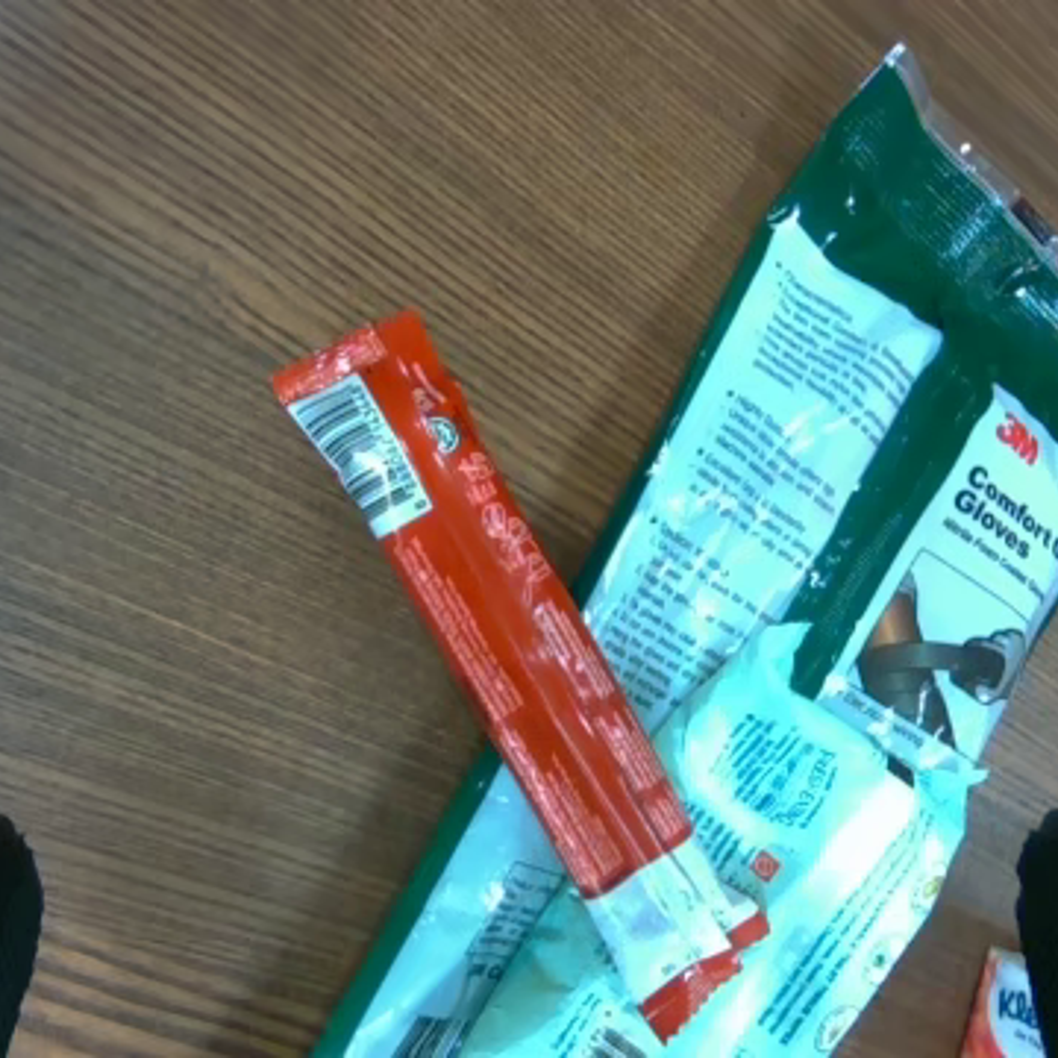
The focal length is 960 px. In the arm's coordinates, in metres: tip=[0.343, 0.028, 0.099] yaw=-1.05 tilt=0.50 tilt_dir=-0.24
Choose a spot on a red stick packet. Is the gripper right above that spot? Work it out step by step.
Red stick packet: pixel (371, 398)
Spot straight below the gripper: (338, 639)
Gap right in the image ≈ 0.006 m
Gap up in the image ≈ 0.051 m
Image right, in the arm's axes = (cos(yaw), sin(yaw)) = (cos(-1.05), sin(-1.05)) = (0.498, -0.867)
Image up, in the arm's axes = (-sin(yaw), cos(yaw)) = (0.867, 0.498)
Move = gap right × image right + gap up × image up = 0.006 × (0.498, -0.867) + 0.051 × (0.867, 0.498) = (0.047, 0.020) m
New position = tip + move = (0.343, 0.028) + (0.047, 0.020) = (0.390, 0.048) m
Distance to move = √(0.047² + 0.020²) = 0.051 m
Lined up (within 0.02 m)? 0.051 ≥ 0.02, so no
